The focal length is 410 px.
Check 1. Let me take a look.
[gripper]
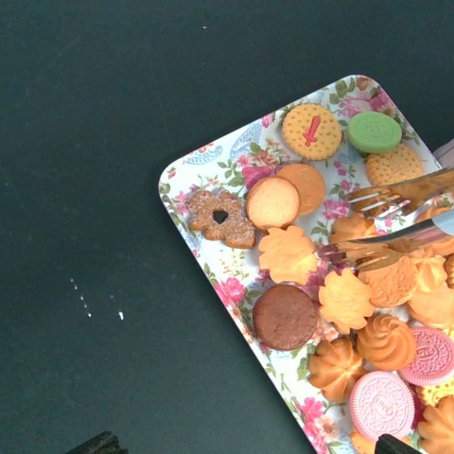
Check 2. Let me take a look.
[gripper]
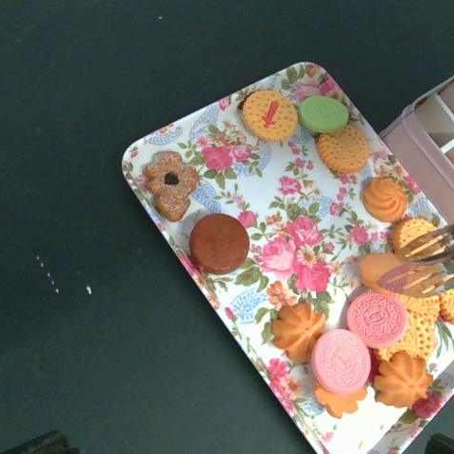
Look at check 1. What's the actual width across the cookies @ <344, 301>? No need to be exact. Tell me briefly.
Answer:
Probably around 4 centimetres.
